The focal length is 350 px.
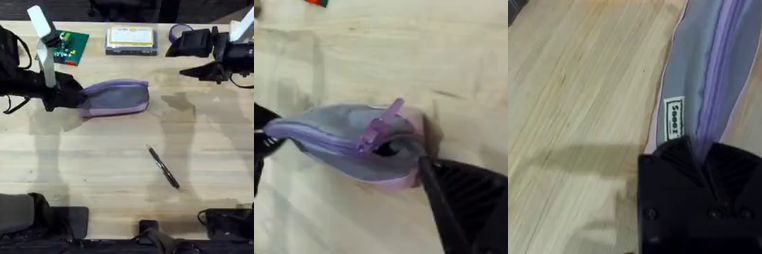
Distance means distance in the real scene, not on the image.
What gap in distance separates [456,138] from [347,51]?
20.3 cm

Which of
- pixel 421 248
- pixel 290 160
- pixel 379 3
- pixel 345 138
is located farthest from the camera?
pixel 290 160

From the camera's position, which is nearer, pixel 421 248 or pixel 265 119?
pixel 421 248

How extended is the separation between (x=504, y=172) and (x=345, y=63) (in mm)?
250

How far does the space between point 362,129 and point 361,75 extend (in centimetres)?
14.1

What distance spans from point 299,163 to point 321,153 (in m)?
0.230

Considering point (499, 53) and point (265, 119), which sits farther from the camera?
point (265, 119)

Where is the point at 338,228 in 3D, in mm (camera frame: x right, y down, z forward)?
(-57, 136, 458)

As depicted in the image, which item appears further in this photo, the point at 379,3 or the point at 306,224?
the point at 306,224

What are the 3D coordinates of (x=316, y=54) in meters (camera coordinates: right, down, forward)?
(-0.098, -0.109, 0.513)

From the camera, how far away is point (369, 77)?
424 mm

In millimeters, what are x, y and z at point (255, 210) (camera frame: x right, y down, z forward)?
(-249, 165, 662)

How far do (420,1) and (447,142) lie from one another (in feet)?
0.496

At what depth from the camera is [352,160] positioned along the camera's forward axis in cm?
31.5

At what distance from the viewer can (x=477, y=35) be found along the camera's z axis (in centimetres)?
32.1

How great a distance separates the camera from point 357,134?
30.6 cm

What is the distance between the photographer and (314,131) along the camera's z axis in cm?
32.3

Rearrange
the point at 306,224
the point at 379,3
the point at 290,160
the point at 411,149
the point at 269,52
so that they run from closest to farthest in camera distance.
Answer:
the point at 411,149 → the point at 379,3 → the point at 306,224 → the point at 290,160 → the point at 269,52

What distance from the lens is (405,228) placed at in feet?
1.224

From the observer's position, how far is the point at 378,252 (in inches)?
15.82

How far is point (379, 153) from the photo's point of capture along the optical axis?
320 millimetres

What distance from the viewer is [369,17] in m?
0.429
